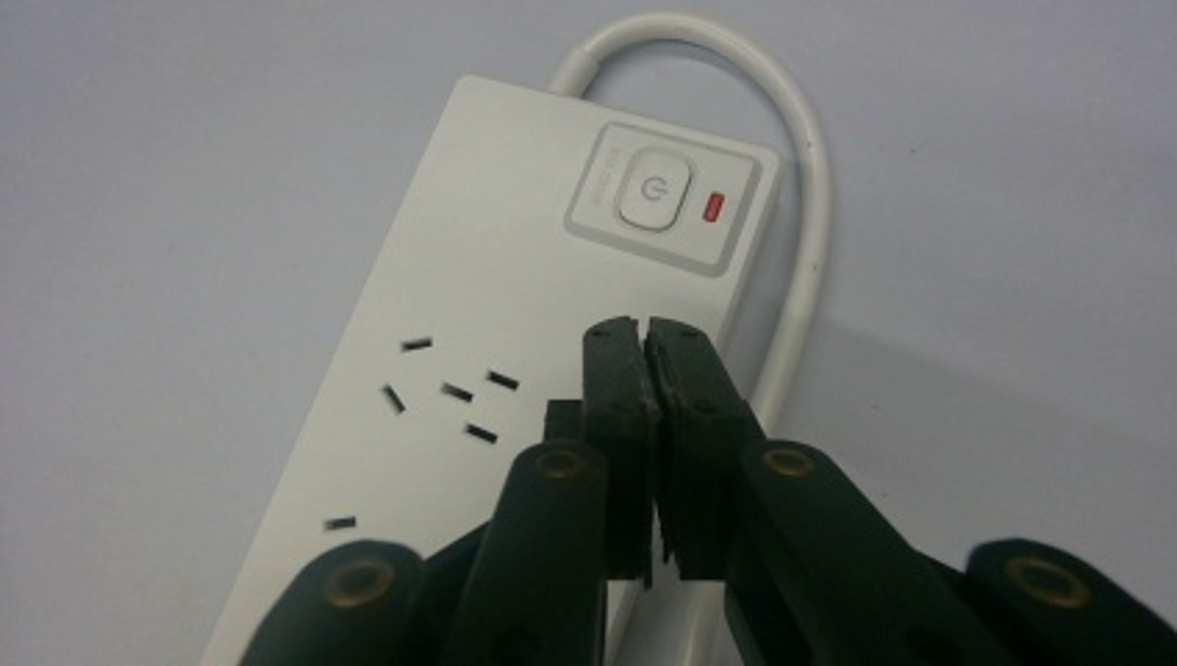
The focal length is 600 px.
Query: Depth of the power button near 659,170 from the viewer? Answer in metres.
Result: 0.133 metres
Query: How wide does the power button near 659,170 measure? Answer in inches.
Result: 0.5 inches
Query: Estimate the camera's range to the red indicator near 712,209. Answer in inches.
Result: 5.1 inches
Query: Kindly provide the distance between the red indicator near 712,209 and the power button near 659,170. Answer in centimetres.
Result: 1.5 centimetres
